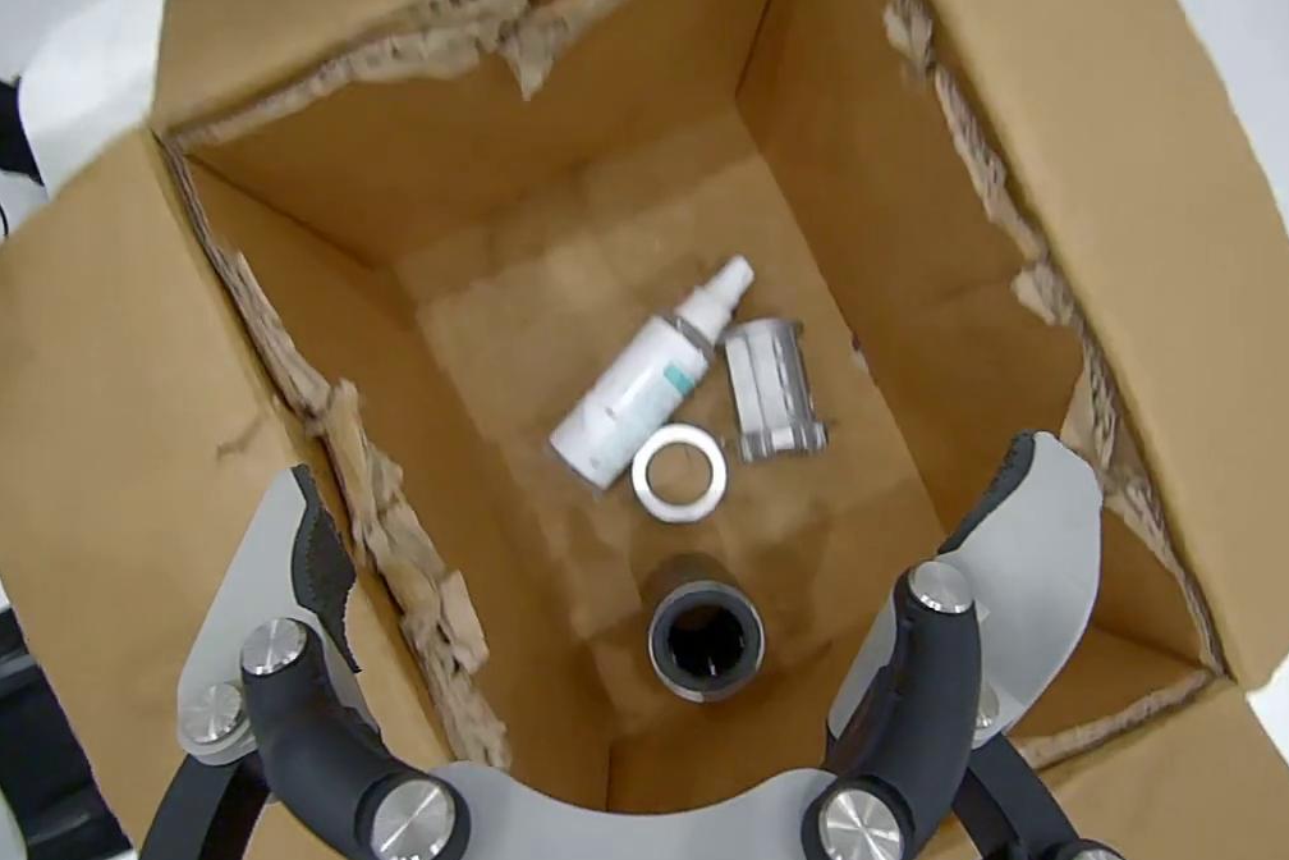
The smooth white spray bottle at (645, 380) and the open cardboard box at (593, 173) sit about 4.8 inches from each other.
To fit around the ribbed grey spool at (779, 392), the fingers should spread 1.5 inches.
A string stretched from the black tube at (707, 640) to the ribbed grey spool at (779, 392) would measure 4.8 inches.
